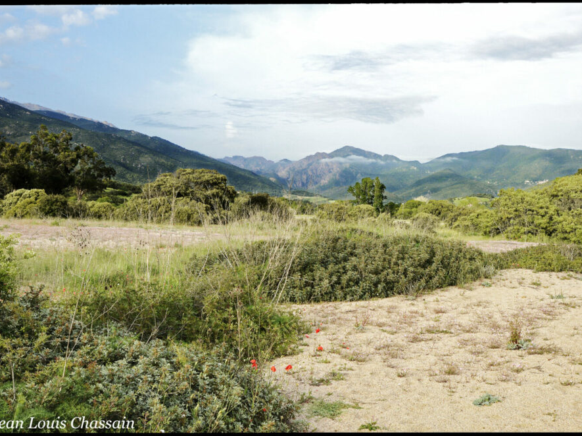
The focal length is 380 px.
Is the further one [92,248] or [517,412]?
[92,248]

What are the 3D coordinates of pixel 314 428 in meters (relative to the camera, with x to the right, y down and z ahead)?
(0.17, 1.54, 2.75)

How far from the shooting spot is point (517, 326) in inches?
198

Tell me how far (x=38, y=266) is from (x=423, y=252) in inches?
291

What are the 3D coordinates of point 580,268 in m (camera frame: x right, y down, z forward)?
(6.84, 1.19, 8.79)

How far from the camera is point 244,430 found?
7.86 feet

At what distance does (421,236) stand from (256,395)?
26.1 feet

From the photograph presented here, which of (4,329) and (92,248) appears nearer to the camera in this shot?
(4,329)

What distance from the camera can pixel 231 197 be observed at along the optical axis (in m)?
21.6

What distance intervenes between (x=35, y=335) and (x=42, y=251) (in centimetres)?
507

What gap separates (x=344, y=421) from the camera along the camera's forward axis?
285 centimetres

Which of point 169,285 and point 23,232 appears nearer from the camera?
point 169,285

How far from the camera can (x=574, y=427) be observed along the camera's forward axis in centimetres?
267

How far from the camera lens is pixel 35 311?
3141mm

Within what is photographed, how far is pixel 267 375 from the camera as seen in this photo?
3.76 m

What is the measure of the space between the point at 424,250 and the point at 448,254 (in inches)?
24.0

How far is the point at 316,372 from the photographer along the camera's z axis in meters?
3.94

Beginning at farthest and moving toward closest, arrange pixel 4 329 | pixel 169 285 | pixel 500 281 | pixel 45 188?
1. pixel 45 188
2. pixel 500 281
3. pixel 169 285
4. pixel 4 329

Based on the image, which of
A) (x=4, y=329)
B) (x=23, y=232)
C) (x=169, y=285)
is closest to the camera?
(x=4, y=329)

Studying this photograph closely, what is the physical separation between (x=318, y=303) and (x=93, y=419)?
17.3 ft

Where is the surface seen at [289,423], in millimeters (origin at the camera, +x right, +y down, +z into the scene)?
(-13, 1526, 2809)

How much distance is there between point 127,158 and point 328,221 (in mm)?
52617

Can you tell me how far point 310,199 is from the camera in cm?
774
